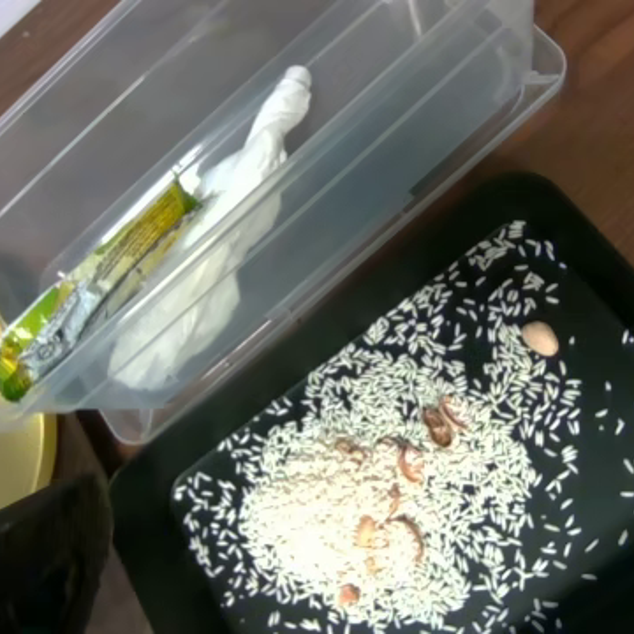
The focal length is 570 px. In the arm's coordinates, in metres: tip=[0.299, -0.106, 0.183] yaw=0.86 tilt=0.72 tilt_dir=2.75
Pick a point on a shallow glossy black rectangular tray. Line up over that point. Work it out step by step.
Shallow glossy black rectangular tray: at (610, 305)
Spot straight below the gripper: (493, 483)
Error right in the picture ≈ 0.059 m
Error up in the picture ≈ 0.083 m
Picture right, in the arm's axes = (cos(yaw), sin(yaw)) = (cos(0.86), sin(0.86)) = (0.652, 0.758)
Picture up, in the arm's axes = (-sin(yaw), cos(yaw)) = (-0.758, 0.652)
Move = error right · picture right + error up · picture up = 0.059 · (0.652, 0.758) + 0.083 · (-0.758, 0.652) = (-0.024, 0.099) m
Goal = tip + move = (0.299, -0.106) + (-0.024, 0.099) = (0.275, -0.007) m
Length of the move = √((-0.024)² + 0.099²) = 0.102 m
Lined up already (within 0.02 m)? 0.102 ≥ 0.02, so no
